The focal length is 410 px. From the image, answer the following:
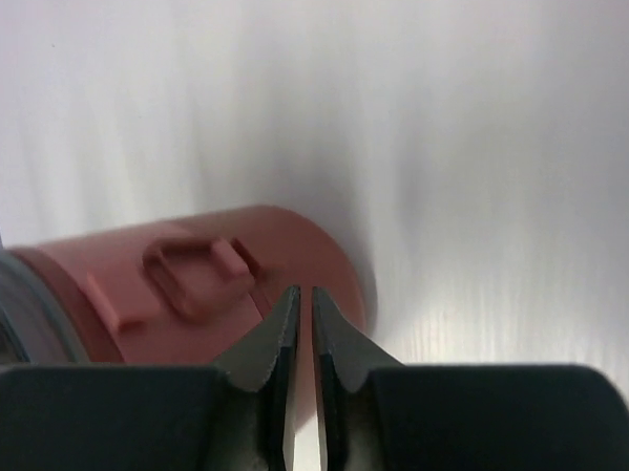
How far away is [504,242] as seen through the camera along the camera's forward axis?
206 mm

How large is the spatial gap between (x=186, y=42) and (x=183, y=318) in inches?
9.05

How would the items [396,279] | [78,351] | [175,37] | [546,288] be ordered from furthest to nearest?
[175,37], [396,279], [546,288], [78,351]

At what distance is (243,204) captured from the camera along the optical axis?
304 millimetres

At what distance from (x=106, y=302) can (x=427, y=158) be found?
0.549ft

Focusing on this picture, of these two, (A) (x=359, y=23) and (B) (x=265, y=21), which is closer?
(A) (x=359, y=23)

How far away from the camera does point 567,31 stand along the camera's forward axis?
0.175 metres

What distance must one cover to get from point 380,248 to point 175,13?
233 millimetres

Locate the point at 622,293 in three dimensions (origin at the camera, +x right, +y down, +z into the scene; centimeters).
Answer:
(13.7, 2.6, 18.2)

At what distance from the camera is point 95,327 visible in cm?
14.8

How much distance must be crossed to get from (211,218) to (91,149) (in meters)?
0.249

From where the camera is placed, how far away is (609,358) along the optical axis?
189 mm

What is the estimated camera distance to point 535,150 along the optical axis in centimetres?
19.1

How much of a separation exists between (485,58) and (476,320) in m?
0.133

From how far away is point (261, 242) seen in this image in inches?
8.72

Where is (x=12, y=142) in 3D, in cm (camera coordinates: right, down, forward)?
(-38.9, -12.0, 52.0)

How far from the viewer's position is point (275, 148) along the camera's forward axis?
0.908 ft

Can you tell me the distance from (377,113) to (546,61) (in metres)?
0.084

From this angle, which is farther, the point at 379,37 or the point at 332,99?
the point at 332,99

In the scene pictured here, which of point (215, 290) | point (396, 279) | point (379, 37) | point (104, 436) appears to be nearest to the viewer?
point (104, 436)

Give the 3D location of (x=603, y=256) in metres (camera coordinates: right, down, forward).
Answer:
(0.129, 0.009, 0.183)

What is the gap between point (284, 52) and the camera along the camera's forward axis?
25.8cm

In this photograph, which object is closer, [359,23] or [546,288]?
[546,288]
